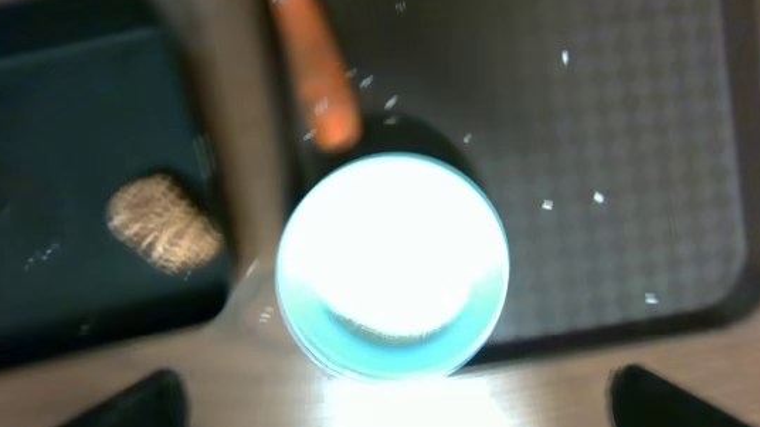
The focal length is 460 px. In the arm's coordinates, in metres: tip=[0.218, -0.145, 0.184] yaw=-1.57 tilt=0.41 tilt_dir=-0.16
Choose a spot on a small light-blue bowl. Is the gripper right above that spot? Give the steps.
Small light-blue bowl: pixel (349, 353)
Where the gripper would land: (376, 269)
Gap right in the image ≈ -0.015 m
Gap up in the image ≈ -0.044 m
Image right, in the arm's axes = (cos(yaw), sin(yaw)) = (cos(-1.57), sin(-1.57)) = (0.001, -1.000)
Image up, in the arm's axes = (-sin(yaw), cos(yaw)) = (1.000, 0.001)
Move = gap right · image right + gap up · image up = -0.015 · (0.001, -1.000) + (-0.044) · (1.000, 0.001) = (-0.044, 0.015) m
Target = tip + move = (0.218, -0.145) + (-0.044, 0.015) = (0.174, -0.130) m
Distance to move = √((-0.044)² + 0.015²) = 0.046 m
Lined up (within 0.02 m)? 0.046 ≥ 0.02, so no
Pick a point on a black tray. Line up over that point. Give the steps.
Black tray: pixel (70, 118)
Where the gripper would land: (376, 269)
Gap right in the image ≈ -0.182 m
Gap up in the image ≈ 0.089 m
Image right, in the arm's axes = (cos(yaw), sin(yaw)) = (cos(-1.57), sin(-1.57)) = (0.001, -1.000)
Image up, in the arm's axes = (-sin(yaw), cos(yaw)) = (1.000, 0.001)
Move = gap right · image right + gap up · image up = -0.182 · (0.001, -1.000) + 0.089 · (1.000, 0.001) = (0.089, 0.182) m
Target = tip + move = (0.218, -0.145) + (0.089, 0.182) = (0.307, 0.037) m
Distance to move = √(0.089² + 0.182²) = 0.203 m
Already lined up (within 0.02 m)? 0.203 ≥ 0.02, so no
